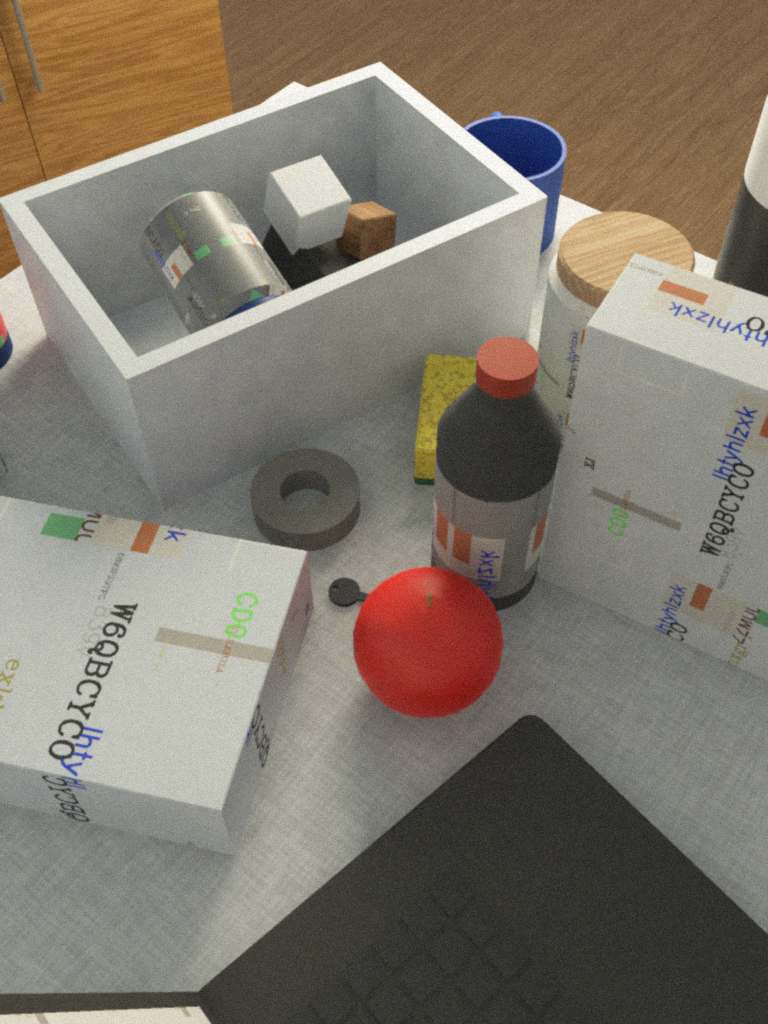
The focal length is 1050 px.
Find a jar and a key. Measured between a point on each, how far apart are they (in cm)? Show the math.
Jar: pixel (208, 260), depth ~ 64.5 cm
Key: pixel (345, 592), depth ~ 63.7 cm
Gap in the image plane ~ 22.1 cm
Depth gap = 64.5 - 63.7 = 0.8 cm
Distance = sqrt(gap in the image plane**2 + depth gap**2) = sqrt(22.1**2 + 0.8**2) = 22.1 cm
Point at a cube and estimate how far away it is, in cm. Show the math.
Location: (306, 204)
Opposite edges: (292, 165), (321, 243)
Apparent size = sqrt((321 - 292)**2 + (243 - 165)**2) = 83 px
True size ~ 5.4 cm
Depth = focal length * true size / apparent size = 1050 * 5.4 / 83 = 68.3 cm
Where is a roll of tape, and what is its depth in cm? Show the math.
Location: (305, 522)
Opposite edges: (252, 508), (359, 490)
Apparent size = sqrt((359 - 252)**2 + (508 - 490)**2) = 109 px
True size ~ 6.9 cm
Depth = focal length * true size / apparent size = 1050 * 6.9 / 109 = 66.5 cm
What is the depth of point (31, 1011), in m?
0.361
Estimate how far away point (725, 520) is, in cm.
52.5
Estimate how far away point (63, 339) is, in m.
0.721
